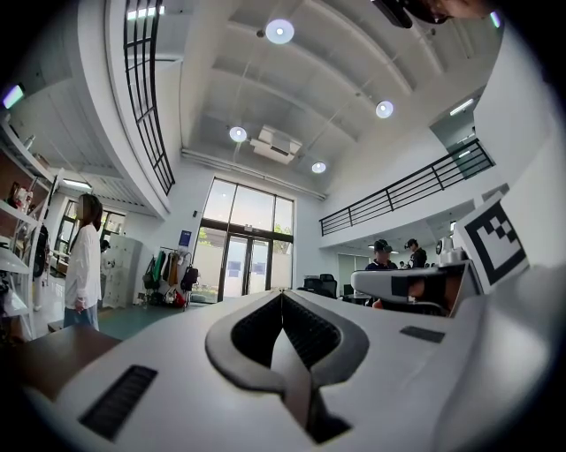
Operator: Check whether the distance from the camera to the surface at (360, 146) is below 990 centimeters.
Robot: yes
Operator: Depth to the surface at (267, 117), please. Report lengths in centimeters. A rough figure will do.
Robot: 385
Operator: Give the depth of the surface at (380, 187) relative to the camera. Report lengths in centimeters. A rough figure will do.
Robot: 380
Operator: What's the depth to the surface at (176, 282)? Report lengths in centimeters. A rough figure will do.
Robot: 272
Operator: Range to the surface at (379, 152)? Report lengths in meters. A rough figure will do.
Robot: 3.83
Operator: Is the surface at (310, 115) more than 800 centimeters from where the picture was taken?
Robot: no
